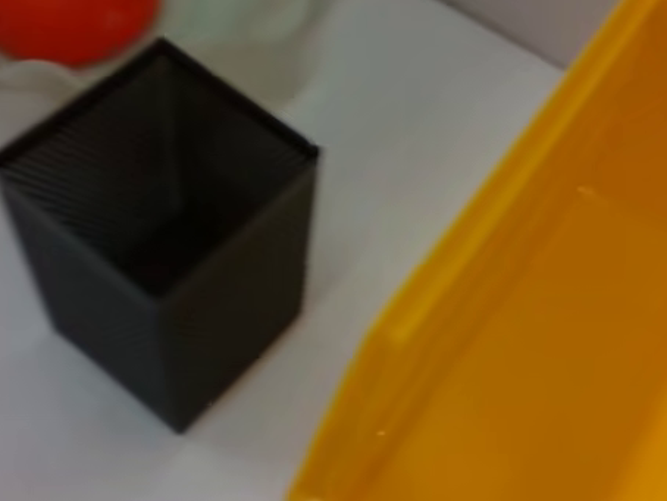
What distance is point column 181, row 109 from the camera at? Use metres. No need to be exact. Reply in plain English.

Point column 181, row 109 appears at a camera distance of 0.31 m.

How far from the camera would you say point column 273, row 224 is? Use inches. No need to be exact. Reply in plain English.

The depth of point column 273, row 224 is 11 in.

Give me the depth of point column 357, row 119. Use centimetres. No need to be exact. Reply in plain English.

The camera is separated from point column 357, row 119 by 42 cm.

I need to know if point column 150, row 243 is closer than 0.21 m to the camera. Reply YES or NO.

NO

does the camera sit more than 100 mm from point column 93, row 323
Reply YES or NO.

YES

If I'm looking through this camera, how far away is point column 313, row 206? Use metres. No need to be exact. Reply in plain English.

Point column 313, row 206 is at a depth of 0.30 m.

